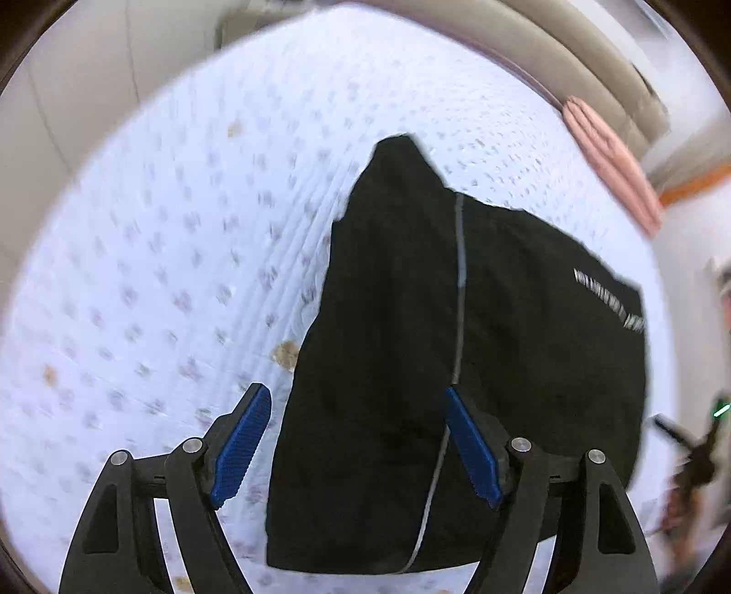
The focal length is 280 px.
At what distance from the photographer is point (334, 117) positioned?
32.0 cm

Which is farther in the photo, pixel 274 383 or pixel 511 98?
pixel 511 98

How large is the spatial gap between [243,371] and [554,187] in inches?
25.92

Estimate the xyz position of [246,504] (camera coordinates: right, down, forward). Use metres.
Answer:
(-0.088, 0.146, 0.165)

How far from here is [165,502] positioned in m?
0.142

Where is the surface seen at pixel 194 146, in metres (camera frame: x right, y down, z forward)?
(-0.193, -0.190, 0.243)

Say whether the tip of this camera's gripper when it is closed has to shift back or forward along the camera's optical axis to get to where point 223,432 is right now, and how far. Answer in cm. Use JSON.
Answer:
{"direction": "back", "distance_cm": 5.3}

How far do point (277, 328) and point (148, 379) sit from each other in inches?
4.60

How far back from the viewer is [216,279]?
0.212 meters

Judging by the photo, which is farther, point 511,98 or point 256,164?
point 511,98

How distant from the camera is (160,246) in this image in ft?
0.665

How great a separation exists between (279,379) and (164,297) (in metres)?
0.120

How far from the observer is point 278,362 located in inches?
8.22

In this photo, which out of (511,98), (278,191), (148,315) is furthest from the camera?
(511,98)

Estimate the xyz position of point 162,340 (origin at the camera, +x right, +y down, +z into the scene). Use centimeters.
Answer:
(-15.8, 2.3, 18.3)

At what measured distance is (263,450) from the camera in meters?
0.184

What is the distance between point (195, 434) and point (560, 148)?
1.061 metres

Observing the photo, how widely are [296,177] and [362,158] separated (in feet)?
0.298

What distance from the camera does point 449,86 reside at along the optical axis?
0.487 m

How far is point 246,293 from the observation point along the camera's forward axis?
0.217 metres

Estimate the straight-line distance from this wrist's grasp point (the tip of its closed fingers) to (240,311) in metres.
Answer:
0.131

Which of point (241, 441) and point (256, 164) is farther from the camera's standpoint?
point (256, 164)

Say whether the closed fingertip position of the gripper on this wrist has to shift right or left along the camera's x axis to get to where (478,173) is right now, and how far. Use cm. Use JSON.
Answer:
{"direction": "right", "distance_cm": 18.0}

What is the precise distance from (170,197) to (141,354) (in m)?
0.156

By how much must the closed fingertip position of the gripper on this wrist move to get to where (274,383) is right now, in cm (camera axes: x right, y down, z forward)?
(-6.6, 1.9, 7.3)

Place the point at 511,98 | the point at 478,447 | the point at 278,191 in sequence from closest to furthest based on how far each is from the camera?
the point at 478,447
the point at 278,191
the point at 511,98

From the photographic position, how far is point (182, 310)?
19.6cm
